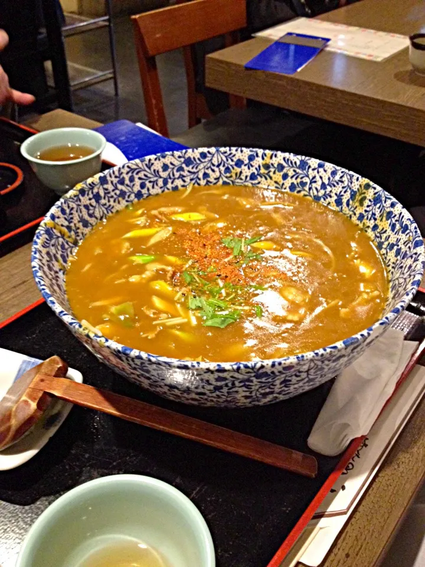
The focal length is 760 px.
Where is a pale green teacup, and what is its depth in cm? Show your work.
Pixel: (66, 168)
Opposite edges: (28, 160), (101, 153)
Size in the image = √((101 − 28)² + (160 − 153)²) = 73 px
Actual size ≈ 8.0 cm
Distance = focal length × actual size ÷ size in the image = 760 × 8.0 ÷ 73 = 83.3 cm
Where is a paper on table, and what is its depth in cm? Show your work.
Pixel: (344, 38)
Opposite edges: (257, 33), (406, 46)
Size in the image = √((406 − 257)² + (46 − 33)²) = 150 px
Actual size ≈ 23.8 cm
Distance = focal length × actual size ÷ size in the image = 760 × 23.8 ÷ 150 = 120.6 cm
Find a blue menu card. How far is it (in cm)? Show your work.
Pixel: (288, 54)
Opposite edges: (246, 68), (330, 39)
Size in the image = √((330 − 246)² + (68 − 39)²) = 89 px
Actual size ≈ 13.0 cm
Distance = focal length × actual size ÷ size in the image = 760 × 13.0 ÷ 89 = 111.0 cm
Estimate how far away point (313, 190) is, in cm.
74.3
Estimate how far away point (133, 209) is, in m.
0.744
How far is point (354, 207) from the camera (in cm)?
71.6
